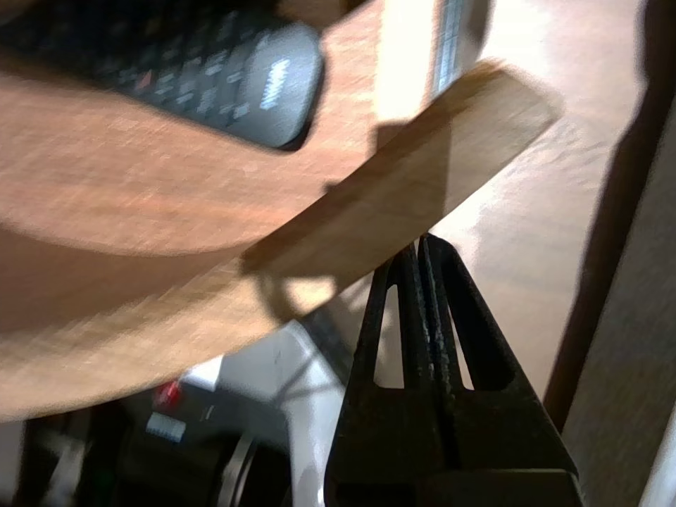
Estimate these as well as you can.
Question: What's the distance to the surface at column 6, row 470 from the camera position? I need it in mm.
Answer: Approximately 565 mm

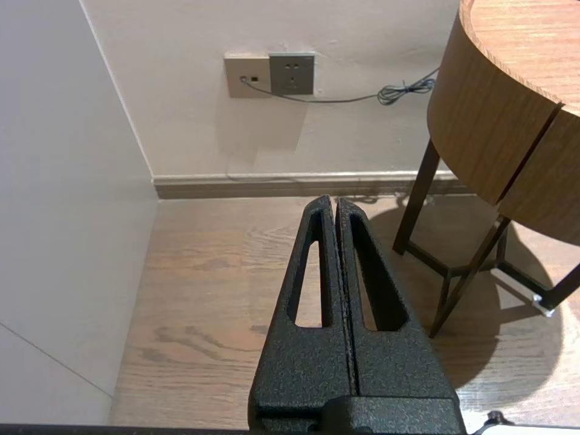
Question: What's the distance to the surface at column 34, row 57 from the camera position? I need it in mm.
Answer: Approximately 575 mm

